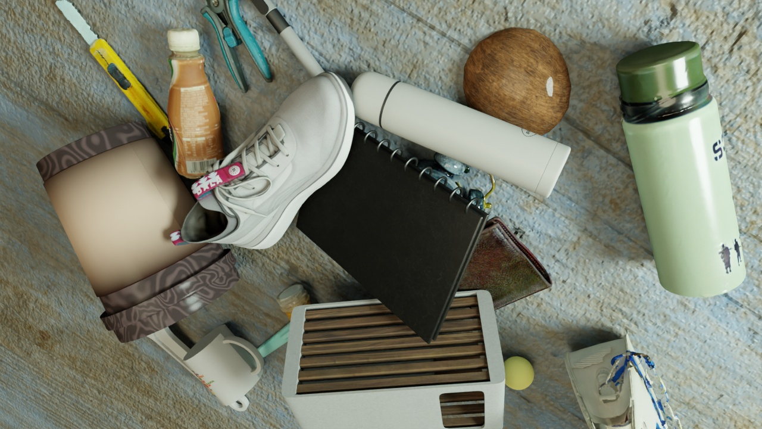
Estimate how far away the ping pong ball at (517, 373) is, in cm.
67.6
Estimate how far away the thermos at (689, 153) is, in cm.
50.5
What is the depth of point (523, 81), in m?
0.523
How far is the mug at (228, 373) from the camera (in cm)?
79.2
